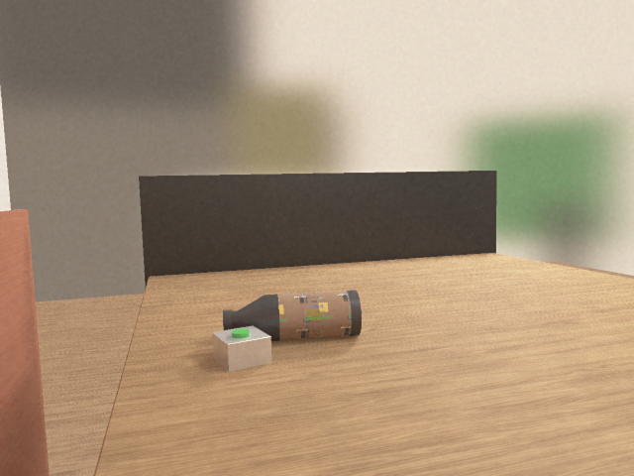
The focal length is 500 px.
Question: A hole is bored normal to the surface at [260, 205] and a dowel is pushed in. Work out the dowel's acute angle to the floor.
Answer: 0°

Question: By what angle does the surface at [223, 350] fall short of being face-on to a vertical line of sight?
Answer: 90°

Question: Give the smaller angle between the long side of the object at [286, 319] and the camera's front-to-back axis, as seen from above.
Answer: 82°

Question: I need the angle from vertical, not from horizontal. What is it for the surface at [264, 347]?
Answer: 0°

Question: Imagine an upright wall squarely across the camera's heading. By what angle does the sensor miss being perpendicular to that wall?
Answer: 84°

